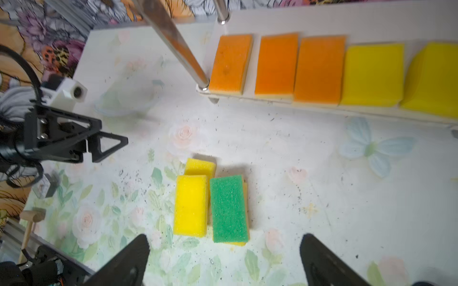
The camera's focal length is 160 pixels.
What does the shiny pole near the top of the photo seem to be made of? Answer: Polished metal
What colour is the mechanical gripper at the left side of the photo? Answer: The gripper at the left is black.
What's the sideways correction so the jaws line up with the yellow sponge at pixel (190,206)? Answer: 7.3cm left.
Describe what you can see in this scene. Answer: A pale tabletop with a floral and butterfly pattern holds a small group of rectangular blocks that look like sponges, with a row of similar blocks on a raised strip near the top. A shiny pole crosses the upper part of the view, and a black mechanical gripper with cables is at the left. Two dark, blurry fingertips show at the bottom edge.
